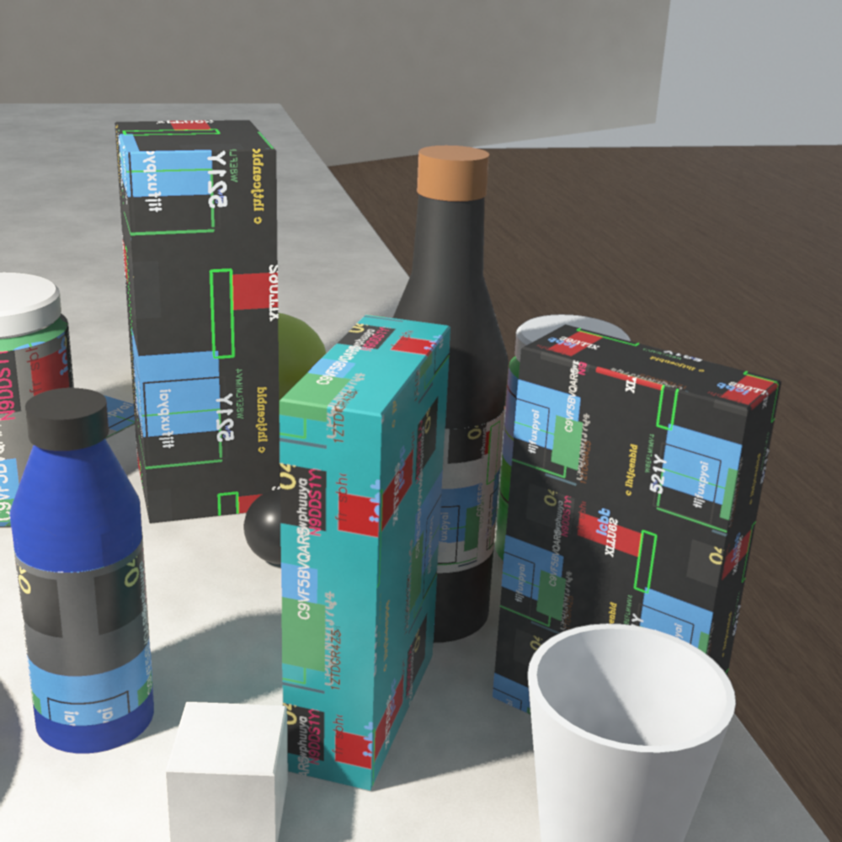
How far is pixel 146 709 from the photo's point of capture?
0.502 metres

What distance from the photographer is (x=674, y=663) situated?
448 millimetres

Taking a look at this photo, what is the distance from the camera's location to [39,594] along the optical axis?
18.05 inches

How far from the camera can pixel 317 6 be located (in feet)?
14.792

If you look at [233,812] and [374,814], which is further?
[374,814]

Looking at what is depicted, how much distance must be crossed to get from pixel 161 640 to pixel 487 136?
494.8 centimetres

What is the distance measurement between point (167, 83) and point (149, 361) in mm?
3872

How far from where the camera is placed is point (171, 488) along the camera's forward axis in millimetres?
657

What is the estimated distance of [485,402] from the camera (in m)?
0.524

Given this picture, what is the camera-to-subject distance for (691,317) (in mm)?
3283

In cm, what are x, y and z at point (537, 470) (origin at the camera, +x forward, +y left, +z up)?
(47.7, -4.7, -2.0)

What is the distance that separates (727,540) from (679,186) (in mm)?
4500

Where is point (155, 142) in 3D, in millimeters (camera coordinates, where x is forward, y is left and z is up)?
(597, 135, 141)

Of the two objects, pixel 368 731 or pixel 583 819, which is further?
pixel 368 731

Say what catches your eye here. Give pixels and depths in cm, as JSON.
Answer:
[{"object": "box", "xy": [360, 542], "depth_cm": 42.9}]

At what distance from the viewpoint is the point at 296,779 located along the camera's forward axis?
1.578ft

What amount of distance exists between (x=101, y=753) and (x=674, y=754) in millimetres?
241

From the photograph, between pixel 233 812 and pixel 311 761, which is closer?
pixel 233 812
